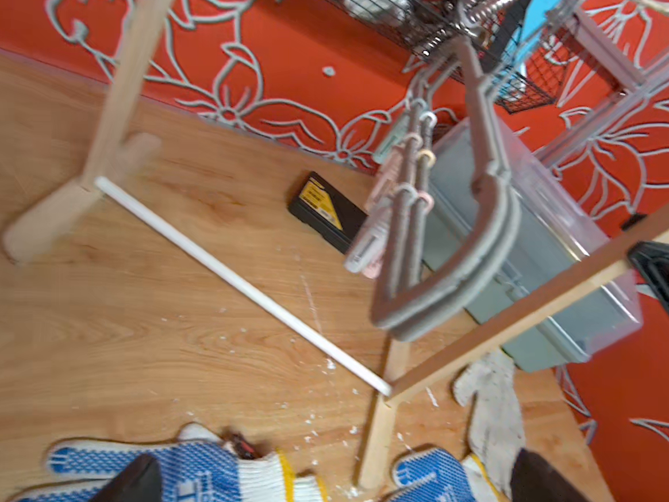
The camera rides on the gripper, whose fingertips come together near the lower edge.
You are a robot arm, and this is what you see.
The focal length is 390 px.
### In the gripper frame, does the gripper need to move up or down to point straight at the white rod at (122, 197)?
down

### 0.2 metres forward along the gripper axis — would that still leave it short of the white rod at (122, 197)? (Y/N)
Y.

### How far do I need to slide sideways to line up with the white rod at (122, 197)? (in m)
left: 0.233

